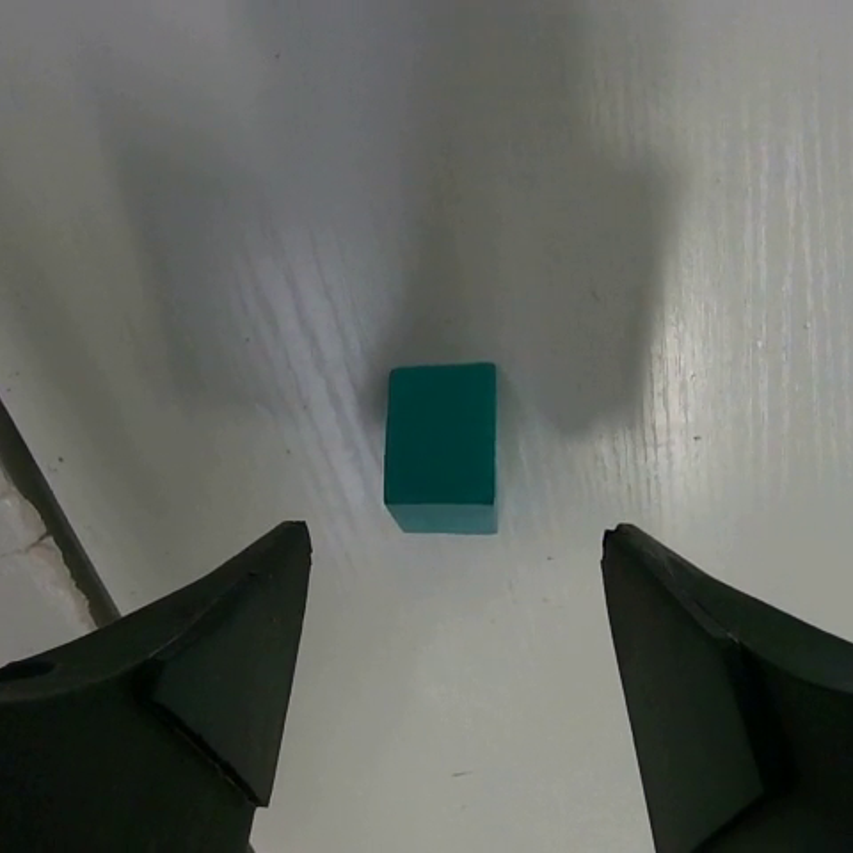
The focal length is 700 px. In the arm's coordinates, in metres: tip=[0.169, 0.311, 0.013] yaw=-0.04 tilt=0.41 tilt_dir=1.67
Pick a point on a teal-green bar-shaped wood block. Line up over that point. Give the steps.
Teal-green bar-shaped wood block: at (441, 436)
Where the gripper would land: (457, 511)
Gap right in the image: about -0.004 m
Gap up in the image: about 0.015 m
Image right, in the arm's axes = (cos(yaw), sin(yaw)) = (cos(-0.04), sin(-0.04)) = (0.999, -0.040)
Image up, in the arm's axes = (-sin(yaw), cos(yaw)) = (0.040, 0.999)
Move = gap right * image right + gap up * image up = -0.004 * (0.999, -0.040) + 0.015 * (0.040, 0.999) = (-0.003, 0.015) m
Goal = tip + move = (0.169, 0.311) + (-0.003, 0.015) = (0.166, 0.326) m
Length of the move = sqrt((-0.003)^2 + 0.015^2) = 0.015 m
Lined up before the move (within 0.02 m)? 0.015 < 0.02, so yes
